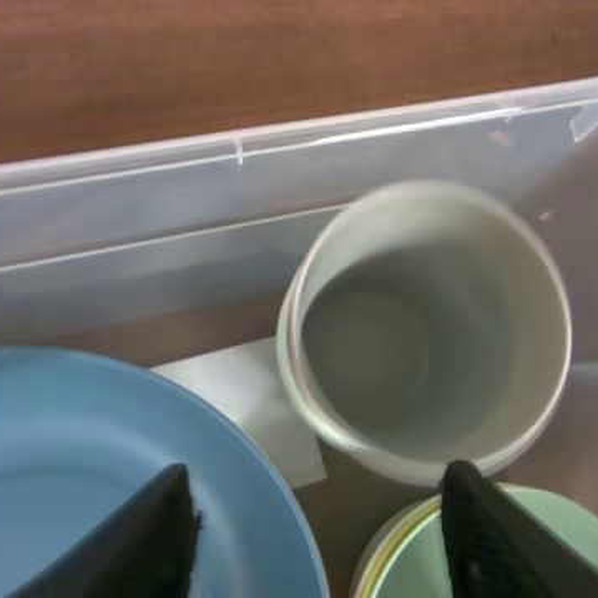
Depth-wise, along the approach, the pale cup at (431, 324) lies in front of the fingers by 17 cm.
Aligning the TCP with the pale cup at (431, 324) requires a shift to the right.
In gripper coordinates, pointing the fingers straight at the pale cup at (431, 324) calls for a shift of 5 cm right and 6 cm down.
